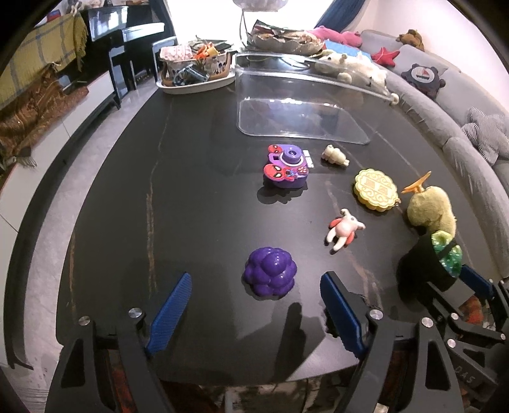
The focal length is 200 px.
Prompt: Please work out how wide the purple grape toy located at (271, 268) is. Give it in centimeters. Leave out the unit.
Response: 3.6

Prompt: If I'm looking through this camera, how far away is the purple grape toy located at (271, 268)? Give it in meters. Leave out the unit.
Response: 0.128

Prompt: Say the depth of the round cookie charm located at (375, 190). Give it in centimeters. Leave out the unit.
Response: 19.2

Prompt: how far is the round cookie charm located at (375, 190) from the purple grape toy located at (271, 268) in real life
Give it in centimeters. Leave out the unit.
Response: 15.7

